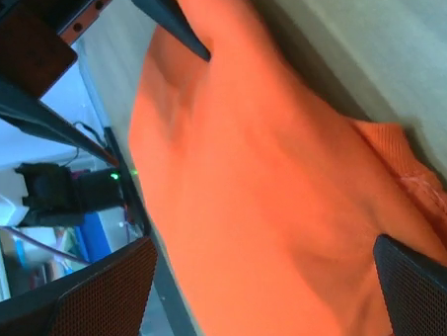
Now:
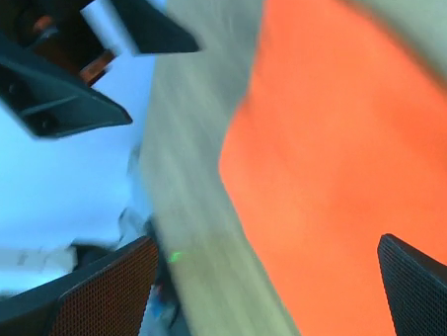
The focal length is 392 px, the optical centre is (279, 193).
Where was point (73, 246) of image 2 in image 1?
[22, 165]
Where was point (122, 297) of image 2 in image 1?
on the gripper
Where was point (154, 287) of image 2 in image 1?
[126, 197]
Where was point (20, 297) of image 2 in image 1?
on the gripper
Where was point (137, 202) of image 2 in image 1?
[94, 100]
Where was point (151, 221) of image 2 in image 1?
[109, 125]
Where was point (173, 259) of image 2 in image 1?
[134, 172]
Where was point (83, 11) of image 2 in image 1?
out of view
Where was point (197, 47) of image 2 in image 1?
out of view
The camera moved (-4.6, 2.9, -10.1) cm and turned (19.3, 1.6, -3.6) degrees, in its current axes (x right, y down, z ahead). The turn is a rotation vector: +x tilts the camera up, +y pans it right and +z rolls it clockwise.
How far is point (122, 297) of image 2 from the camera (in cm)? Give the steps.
Same point in image 1: it moves with the camera, so can't triangulate
Depth by eye ≈ 11.9 cm
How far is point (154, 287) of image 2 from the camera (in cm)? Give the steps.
Same point in image 1: (126, 197)
Lens distortion: small
Without the rotation = (126, 197) rotated by (-19.3, -1.6, 3.6) degrees = (99, 324)
Shift in x = 99 - 154 = -55 px
Pixels from centre = 99 - 279 = -180 px
Depth = (focal length × move right - pixels from centre × move ahead) / shift = (392 × (-4.6) - (-180) × (-10.1)) / (-55) = (-1803.2 - 1818) / (-55) = -3621.2 / (-55) = 65.8 cm
